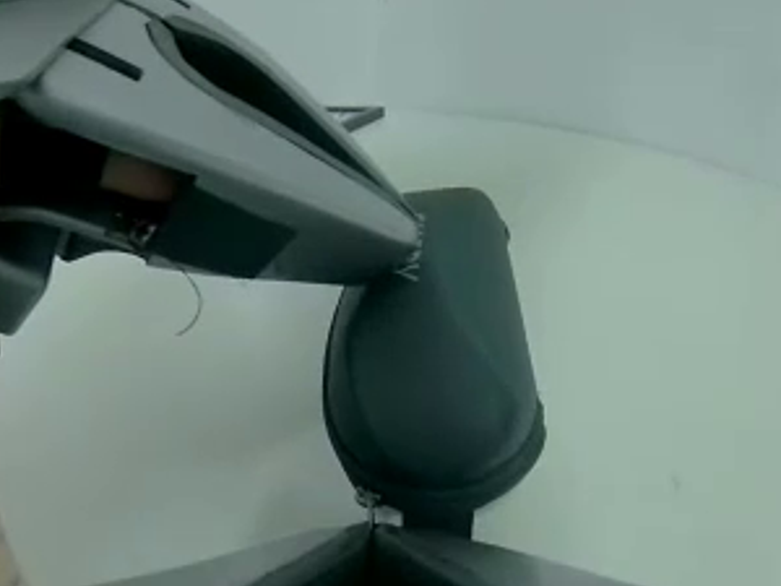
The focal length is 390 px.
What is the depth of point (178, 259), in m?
0.076
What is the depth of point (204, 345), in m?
0.202
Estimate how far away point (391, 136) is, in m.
0.431
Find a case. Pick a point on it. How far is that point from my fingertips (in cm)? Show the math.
Where the fingertips would meet: at (357, 523), depth ≈ 10.7 cm
Case: at (433, 371), depth ≈ 10.7 cm
Ahead = object depth − fingertip depth = 10.7 − 10.7 = 0.0 cm
Right of the fingertips ≈ 2.1 cm
Down from the fingertips ≈ -4.4 cm
Distance = √(ahead² + right² + down²) = √(0.0² + 2.1² + (-4.4)²) = 4.9 cm
